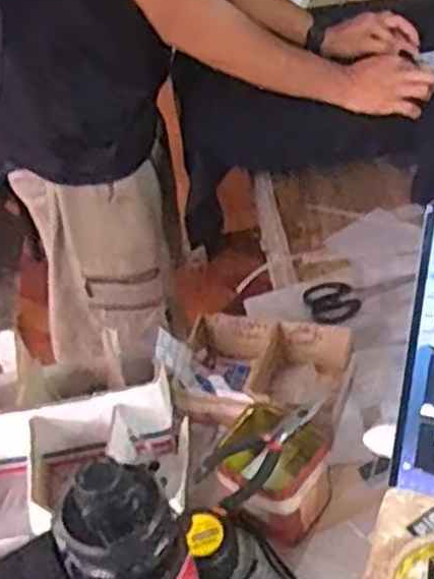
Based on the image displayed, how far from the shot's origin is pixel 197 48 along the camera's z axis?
107.4cm

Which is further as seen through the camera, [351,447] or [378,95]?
[378,95]

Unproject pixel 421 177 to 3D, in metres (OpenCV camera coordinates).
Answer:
(0.312, -0.170, 1.204)

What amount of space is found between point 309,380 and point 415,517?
10.24 inches

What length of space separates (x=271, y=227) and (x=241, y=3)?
36.0 cm

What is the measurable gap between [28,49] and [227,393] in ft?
1.765

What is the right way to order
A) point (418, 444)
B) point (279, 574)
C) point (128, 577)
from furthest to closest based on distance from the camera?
point (279, 574) → point (418, 444) → point (128, 577)

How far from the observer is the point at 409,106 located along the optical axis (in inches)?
43.09

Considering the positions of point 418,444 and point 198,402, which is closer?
point 418,444

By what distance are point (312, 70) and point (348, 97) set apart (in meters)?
0.060

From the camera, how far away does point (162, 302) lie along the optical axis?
1.301 meters

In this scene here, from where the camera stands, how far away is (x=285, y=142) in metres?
1.201

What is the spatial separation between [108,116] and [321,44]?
37.0 cm

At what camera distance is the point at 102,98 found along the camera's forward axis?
3.541 ft

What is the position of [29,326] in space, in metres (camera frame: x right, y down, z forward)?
(-0.504, 0.103, 2.239)

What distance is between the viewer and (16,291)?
2254mm

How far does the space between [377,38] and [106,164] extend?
0.461 m

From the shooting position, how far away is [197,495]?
0.773 metres

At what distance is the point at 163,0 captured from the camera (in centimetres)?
101.8

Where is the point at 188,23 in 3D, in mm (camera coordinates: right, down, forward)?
(-34, -336, 1046)

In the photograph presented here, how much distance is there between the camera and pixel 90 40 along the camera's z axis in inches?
40.47

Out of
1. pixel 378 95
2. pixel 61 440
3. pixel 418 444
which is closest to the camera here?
pixel 418 444
